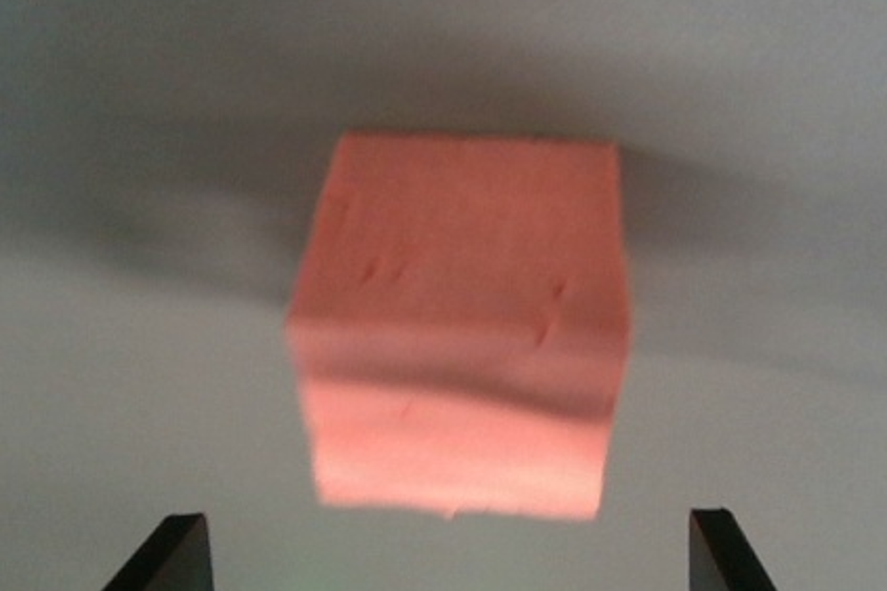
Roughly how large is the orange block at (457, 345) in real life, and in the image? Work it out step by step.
Actual size ≈ 8.4 cm
Edges: (452, 514), (464, 138)
Size in the image = √((464 − 452)² + (514 − 138)²) = 376 px
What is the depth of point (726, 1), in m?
0.164
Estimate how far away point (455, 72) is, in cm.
17.9
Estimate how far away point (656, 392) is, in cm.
24.7
